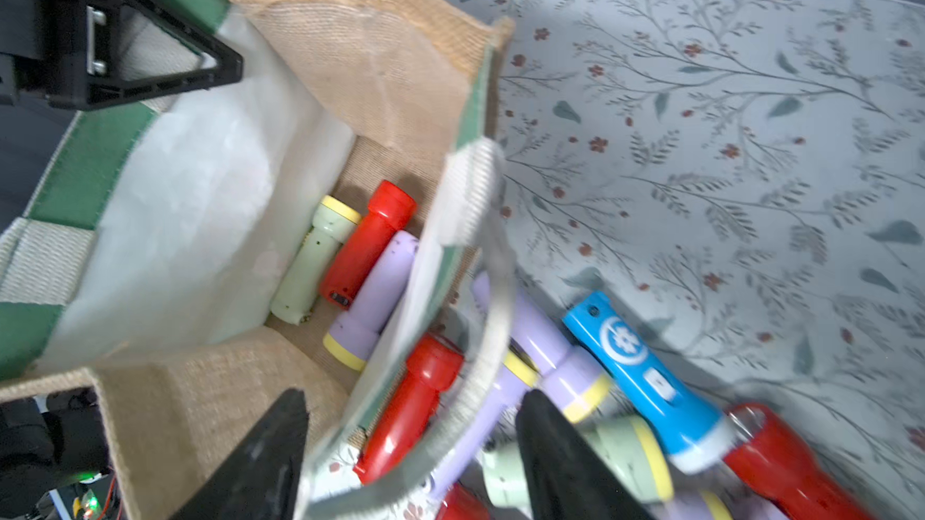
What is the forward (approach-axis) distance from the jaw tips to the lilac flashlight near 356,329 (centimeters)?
17.6 centimetres.
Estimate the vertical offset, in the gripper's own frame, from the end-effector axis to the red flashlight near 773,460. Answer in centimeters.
13.8 centimetres down.
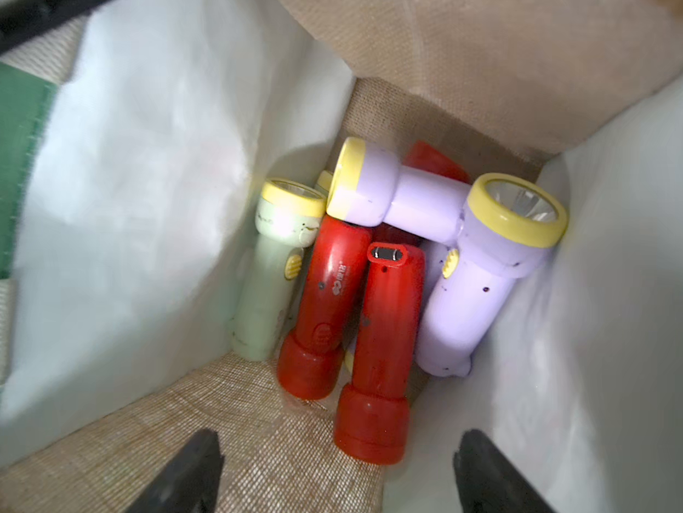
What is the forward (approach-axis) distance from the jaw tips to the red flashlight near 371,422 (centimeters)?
7.6 centimetres.
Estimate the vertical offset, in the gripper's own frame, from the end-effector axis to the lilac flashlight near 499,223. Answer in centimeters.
2.3 centimetres up.
